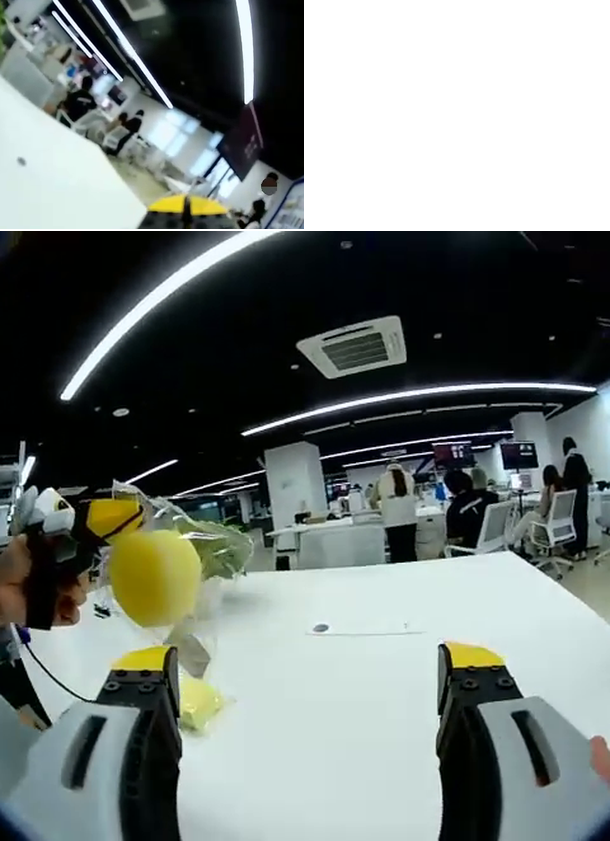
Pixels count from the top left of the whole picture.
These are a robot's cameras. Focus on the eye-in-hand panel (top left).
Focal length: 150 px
### What's the camera's distance to pixel (x=260, y=150) (cm)?
92 centimeters

### Could you estimate how far pixel (x=84, y=187) is from the camera (cm)?
55 centimeters

### So how far away from us is pixel (x=214, y=43) in this picture (cm)?
215 centimeters

### I want the one farther from the camera, pixel (x=76, y=22) or pixel (x=225, y=150).
pixel (x=76, y=22)

### Not the pixel distance, the real one: how far is pixel (x=214, y=43) from pixel (x=76, y=22) (cm)?
488 centimeters

### distance from camera to pixel (x=125, y=171) (cm)?
340 centimeters

